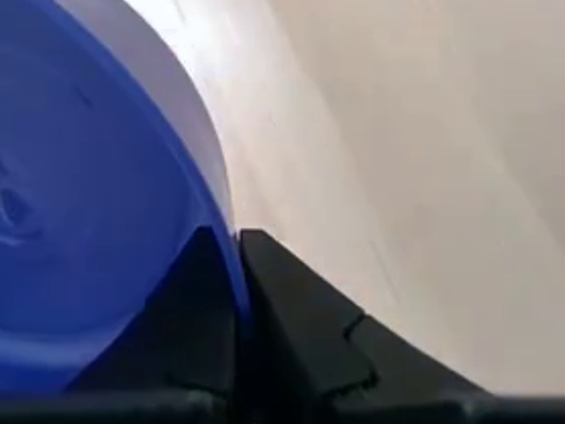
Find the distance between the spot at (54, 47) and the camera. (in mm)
114
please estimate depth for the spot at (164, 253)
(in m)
0.128
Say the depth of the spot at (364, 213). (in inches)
9.5
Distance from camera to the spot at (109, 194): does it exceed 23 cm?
No.
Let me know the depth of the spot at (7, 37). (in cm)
11.5
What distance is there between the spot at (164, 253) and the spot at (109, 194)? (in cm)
1.6
